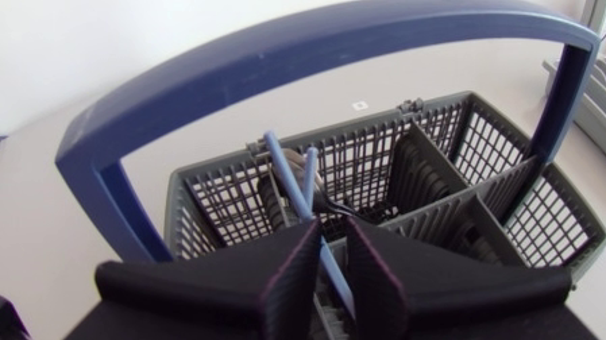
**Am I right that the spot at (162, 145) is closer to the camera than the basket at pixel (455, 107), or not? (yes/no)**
No

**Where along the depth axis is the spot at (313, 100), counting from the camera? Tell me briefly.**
Depth: 403 millimeters.

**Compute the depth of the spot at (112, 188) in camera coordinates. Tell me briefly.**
About 69 millimeters from the camera.

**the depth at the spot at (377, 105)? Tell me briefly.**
I'd say 384 millimeters.

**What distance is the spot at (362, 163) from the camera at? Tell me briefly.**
I'd estimate 210 millimeters.

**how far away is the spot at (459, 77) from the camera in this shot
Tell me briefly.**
Somewhere near 417 millimeters.

